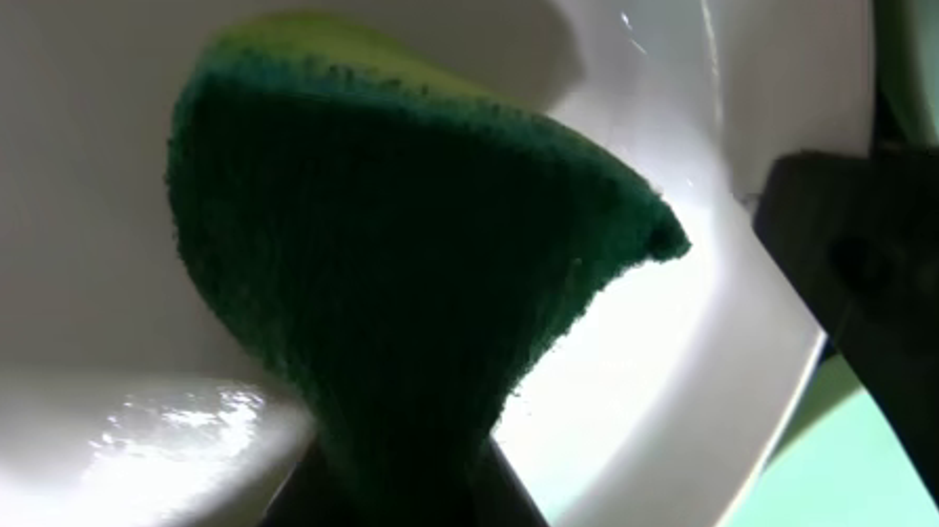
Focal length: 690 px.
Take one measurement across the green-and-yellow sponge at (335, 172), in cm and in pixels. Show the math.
Actual size ≈ 5.3 cm
Endpoints: (211, 45), (530, 370)
Apparent size = √((530 - 211)² + (370 - 45)²) = 455 px
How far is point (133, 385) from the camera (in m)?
0.100
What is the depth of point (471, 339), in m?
0.071
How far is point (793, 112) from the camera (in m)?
0.108
